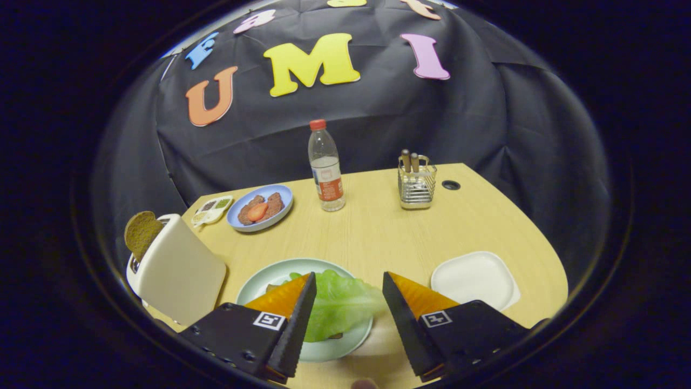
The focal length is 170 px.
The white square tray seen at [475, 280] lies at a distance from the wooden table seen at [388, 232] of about 20.5 cm.
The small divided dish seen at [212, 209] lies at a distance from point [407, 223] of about 61.2 cm.
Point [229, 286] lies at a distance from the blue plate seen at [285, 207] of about 25.8 cm.
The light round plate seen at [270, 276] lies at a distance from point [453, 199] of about 46.0 cm.
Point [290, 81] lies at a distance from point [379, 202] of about 62.8 cm.
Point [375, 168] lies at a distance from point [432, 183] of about 41.2 cm.
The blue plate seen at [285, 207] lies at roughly 41.0 cm from the camera.
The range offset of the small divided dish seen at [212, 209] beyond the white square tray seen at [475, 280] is 26.9 cm.
